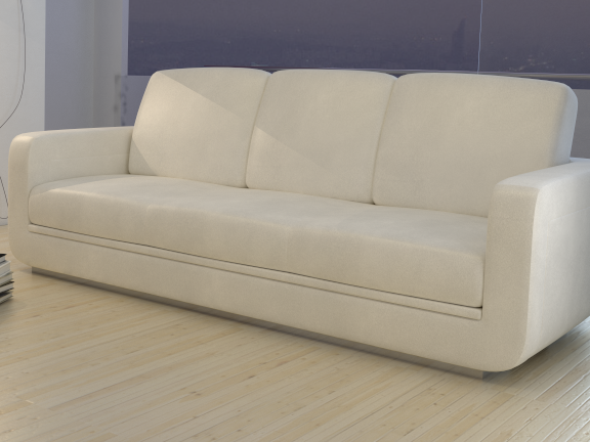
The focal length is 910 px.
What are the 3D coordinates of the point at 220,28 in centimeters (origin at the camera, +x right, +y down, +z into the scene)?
(-89, -233, 1080)

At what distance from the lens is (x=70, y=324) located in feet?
9.71

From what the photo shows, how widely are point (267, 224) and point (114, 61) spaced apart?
493 centimetres

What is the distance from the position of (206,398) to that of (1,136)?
2705 mm

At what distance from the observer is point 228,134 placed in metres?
3.72

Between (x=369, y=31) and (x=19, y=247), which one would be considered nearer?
(x=19, y=247)

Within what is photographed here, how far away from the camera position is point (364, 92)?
11.3ft

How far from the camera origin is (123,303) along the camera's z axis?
326 cm

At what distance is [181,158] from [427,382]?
64.8 inches

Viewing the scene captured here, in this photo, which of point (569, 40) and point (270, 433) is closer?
point (270, 433)

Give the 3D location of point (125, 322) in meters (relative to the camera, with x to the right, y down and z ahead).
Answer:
(-0.56, 0.34, 3.02)

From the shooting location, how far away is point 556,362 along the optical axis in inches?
112

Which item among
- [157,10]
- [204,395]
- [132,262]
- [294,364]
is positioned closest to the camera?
[204,395]

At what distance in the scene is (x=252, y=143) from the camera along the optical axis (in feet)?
12.0

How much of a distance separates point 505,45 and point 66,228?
332cm

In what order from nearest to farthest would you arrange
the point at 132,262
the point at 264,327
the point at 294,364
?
the point at 294,364
the point at 264,327
the point at 132,262

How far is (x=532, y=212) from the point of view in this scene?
2.49 meters

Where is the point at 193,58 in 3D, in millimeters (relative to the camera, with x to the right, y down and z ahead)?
(-1227, -1960, 10818)

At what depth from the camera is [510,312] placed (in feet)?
8.35

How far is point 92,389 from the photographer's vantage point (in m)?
2.40

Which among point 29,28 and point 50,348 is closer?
point 50,348

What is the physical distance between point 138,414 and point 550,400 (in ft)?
3.57

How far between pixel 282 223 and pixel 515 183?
766mm
